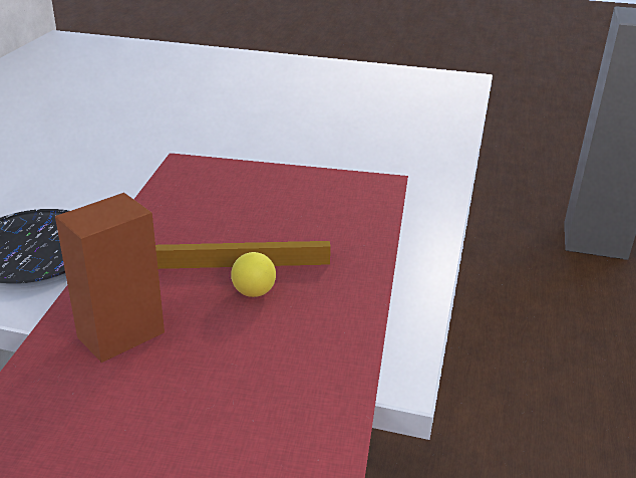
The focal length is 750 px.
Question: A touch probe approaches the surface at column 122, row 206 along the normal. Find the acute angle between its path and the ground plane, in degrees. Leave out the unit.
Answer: 90

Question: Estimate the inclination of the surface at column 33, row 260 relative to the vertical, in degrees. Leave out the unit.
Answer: 90

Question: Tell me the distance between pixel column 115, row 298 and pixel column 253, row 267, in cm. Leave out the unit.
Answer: 13.6

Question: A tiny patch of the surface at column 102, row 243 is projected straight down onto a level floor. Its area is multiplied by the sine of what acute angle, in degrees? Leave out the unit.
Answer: 0

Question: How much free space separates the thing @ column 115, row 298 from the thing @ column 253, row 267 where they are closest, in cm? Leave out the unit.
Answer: 7.8

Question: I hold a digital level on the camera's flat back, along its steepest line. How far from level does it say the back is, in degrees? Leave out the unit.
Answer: 58

